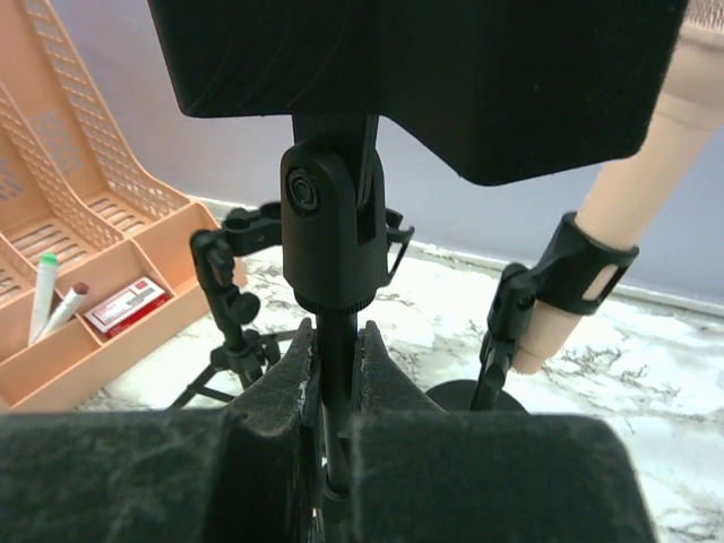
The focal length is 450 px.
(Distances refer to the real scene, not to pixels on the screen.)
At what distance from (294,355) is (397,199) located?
0.461 m

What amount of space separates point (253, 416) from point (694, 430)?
441 millimetres

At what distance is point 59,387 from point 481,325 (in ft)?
1.314

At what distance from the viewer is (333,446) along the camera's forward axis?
11.3 cm

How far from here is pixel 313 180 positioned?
0.302ft

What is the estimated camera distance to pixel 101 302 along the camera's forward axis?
1.449 feet

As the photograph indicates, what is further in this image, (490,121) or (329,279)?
(329,279)

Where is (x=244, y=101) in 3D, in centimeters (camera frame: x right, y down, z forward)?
(-2.1, -3.1, 7.8)

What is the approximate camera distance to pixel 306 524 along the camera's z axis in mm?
77

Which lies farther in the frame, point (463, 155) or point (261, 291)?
point (261, 291)

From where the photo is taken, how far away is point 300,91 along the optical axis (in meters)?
0.079

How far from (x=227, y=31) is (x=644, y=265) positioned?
21.34 inches

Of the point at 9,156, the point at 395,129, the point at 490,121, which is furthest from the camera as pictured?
the point at 9,156

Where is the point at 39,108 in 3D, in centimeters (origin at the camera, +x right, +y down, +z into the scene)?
(-40.5, -20.7, 54.3)

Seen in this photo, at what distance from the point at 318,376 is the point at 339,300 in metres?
0.018

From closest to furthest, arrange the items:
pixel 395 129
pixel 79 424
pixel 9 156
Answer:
pixel 79 424, pixel 395 129, pixel 9 156

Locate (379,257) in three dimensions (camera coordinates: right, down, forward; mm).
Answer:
(3, -4, 109)

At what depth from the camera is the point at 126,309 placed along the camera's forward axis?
1.424 ft

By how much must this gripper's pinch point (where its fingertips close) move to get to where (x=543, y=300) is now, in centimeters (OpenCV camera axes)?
(10.7, -0.5, 10.2)

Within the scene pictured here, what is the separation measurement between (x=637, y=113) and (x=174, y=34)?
0.071 meters

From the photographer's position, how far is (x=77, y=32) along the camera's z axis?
0.551 meters

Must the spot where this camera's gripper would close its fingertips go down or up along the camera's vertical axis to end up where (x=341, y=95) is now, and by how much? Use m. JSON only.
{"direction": "up", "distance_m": 0.052}

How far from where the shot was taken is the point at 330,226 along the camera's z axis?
96 millimetres

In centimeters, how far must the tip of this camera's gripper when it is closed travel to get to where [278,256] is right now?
42.3

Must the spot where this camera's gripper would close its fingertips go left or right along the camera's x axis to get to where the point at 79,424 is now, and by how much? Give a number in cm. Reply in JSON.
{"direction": "left", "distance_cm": 1.6}

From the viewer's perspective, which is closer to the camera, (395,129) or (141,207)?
(395,129)

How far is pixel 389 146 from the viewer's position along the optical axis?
50.7 cm
